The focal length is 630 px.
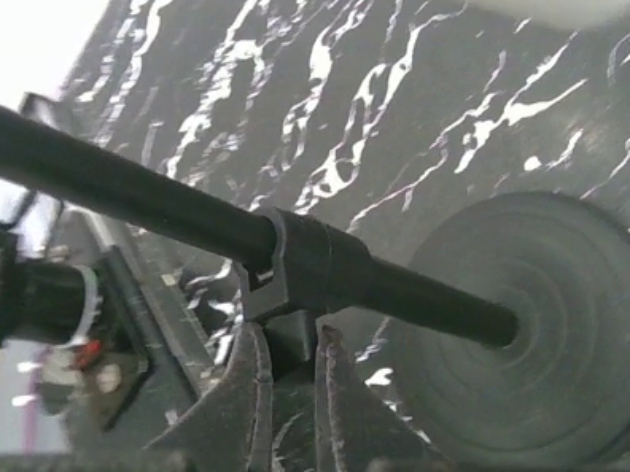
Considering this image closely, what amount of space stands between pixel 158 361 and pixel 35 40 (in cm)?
40.6

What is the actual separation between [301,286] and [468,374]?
14.7 cm

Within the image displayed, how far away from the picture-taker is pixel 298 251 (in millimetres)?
143

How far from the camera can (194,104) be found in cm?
46.0

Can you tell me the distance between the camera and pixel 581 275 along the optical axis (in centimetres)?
24.2

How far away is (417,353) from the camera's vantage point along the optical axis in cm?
28.2

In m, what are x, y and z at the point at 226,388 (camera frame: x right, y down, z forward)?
(-0.015, 0.026, 0.103)

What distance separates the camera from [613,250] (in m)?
0.236

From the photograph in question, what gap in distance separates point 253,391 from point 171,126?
402 mm

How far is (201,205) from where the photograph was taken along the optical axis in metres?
0.131

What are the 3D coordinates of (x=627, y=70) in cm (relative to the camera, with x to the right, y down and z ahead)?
(12.5, -6.6, 25.3)

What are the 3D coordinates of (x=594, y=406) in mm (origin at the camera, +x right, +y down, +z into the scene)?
(102, 62, 226)

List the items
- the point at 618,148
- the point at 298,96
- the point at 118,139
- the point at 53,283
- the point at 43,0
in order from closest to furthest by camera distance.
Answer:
the point at 618,148 < the point at 298,96 < the point at 53,283 < the point at 118,139 < the point at 43,0

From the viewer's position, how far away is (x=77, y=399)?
46.9cm

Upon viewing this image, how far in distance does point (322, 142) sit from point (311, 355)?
247 mm

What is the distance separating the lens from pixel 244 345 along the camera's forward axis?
0.418 ft

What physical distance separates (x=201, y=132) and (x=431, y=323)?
0.956ft

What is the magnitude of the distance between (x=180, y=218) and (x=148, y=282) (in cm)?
33.6

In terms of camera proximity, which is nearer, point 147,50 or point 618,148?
point 618,148

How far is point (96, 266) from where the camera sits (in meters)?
0.488

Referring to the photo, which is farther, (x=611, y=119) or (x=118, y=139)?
(x=118, y=139)

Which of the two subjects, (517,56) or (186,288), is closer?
(517,56)

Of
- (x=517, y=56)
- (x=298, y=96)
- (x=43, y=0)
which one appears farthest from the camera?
(x=43, y=0)
